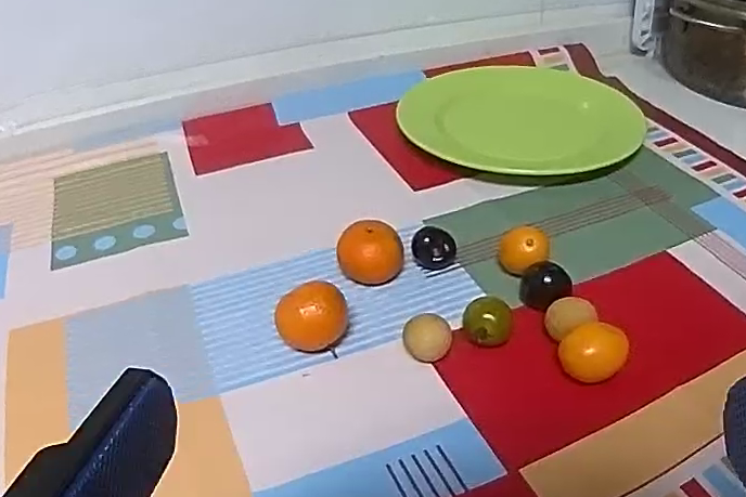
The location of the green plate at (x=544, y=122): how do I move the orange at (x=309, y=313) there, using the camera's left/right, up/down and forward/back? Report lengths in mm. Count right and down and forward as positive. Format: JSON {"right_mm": 159, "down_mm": -124, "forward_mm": 260}
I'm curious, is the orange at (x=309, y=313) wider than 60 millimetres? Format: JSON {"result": false}
